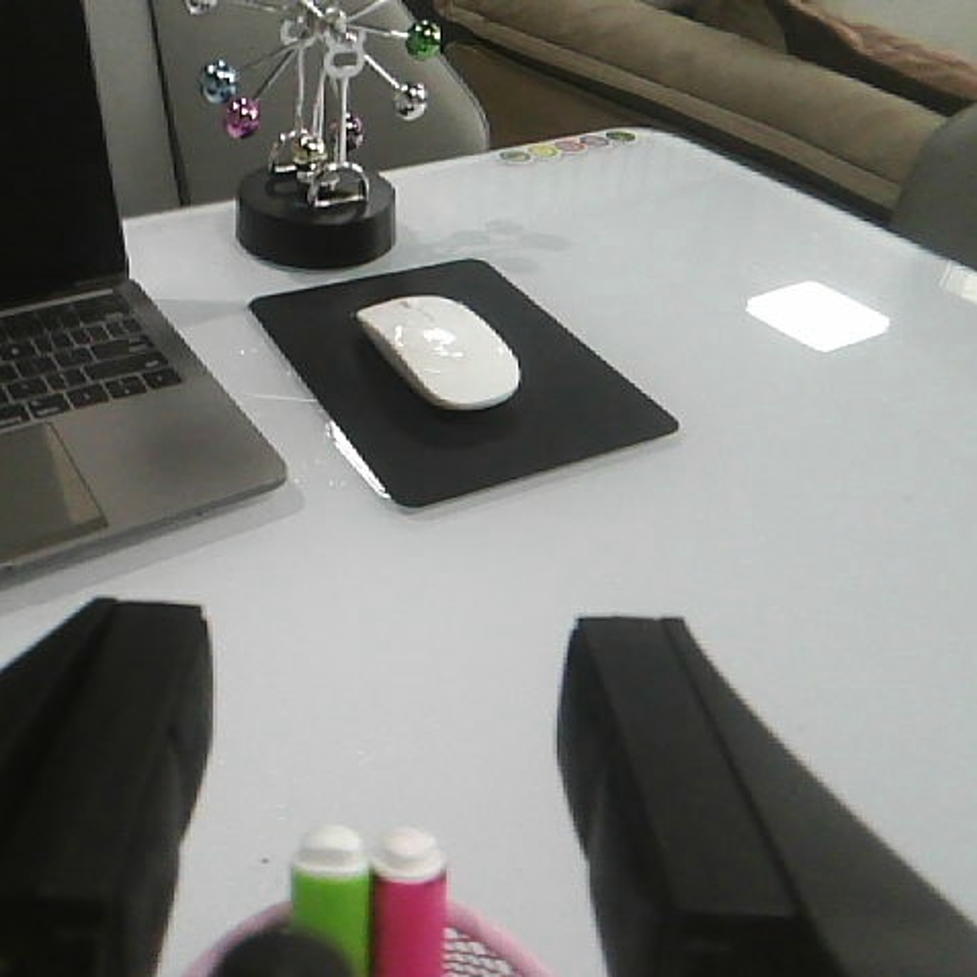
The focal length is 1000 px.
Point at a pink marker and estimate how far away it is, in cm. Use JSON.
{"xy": [406, 859], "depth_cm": 20.0}
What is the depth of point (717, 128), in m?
1.25
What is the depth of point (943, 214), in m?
0.87
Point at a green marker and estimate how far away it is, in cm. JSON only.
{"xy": [330, 865], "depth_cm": 19.5}
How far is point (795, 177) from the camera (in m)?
1.19
